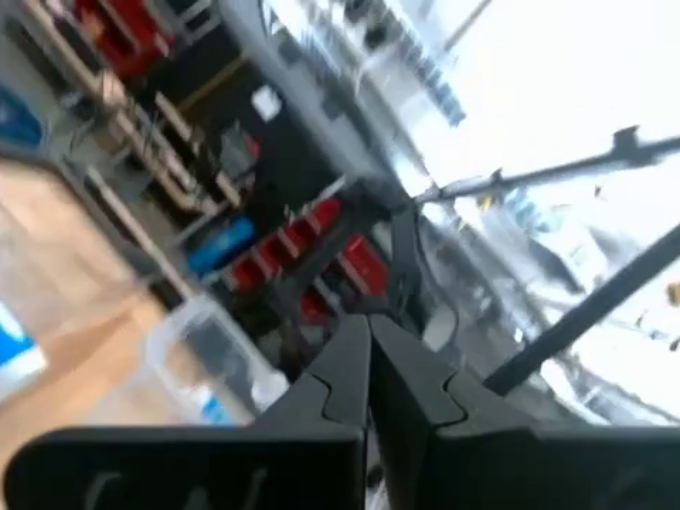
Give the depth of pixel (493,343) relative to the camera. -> Roughly 5.25 m
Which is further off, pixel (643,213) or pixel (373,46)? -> Pixel (373,46)
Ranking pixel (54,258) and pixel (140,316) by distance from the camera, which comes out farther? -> Pixel (140,316)
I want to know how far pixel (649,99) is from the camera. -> Roughly 2.93 m
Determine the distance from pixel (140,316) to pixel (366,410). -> Roughly 0.64 m
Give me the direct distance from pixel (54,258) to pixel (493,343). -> Roughly 5.26 m
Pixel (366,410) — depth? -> Roughly 0.06 m
